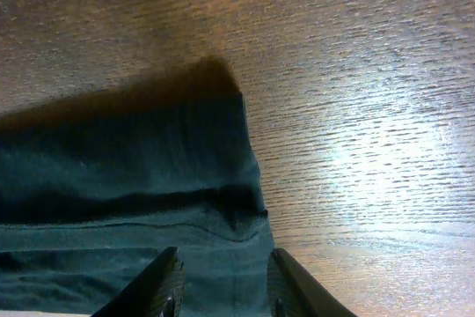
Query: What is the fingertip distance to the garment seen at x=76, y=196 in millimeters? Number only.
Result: 64
